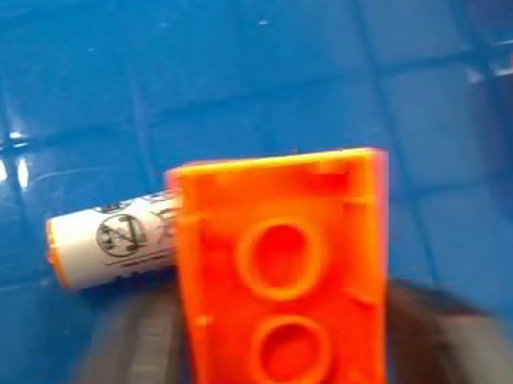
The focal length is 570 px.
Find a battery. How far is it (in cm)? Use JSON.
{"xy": [109, 243], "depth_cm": 11.8}
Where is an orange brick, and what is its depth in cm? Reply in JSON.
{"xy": [280, 236], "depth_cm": 9.3}
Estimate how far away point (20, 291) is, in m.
0.13
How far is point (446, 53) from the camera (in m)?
0.14
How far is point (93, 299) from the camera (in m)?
0.13
